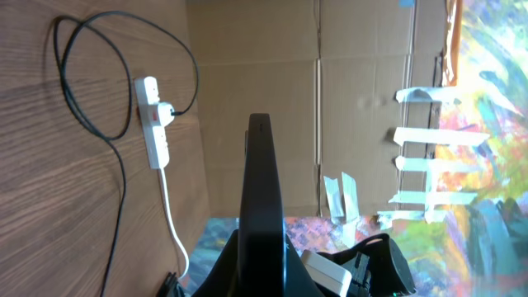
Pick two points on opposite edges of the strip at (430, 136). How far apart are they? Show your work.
Actual size ~ 34.5 cm
Endpoints: (393, 136), (489, 136)
Size in pixels = 489 - 393 = 96 px
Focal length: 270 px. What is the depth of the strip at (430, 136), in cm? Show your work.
Depth = focal length * actual size / size in pixels = 270 * 34.5 / 96 = 97.0 cm
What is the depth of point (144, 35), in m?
0.616
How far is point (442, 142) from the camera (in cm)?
97.5
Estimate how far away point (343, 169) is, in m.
1.023
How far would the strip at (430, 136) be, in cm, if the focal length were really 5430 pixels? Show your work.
Depth = focal length * actual size / size in pixels = 5430 * 34.5 / 96 = 1951.4 cm
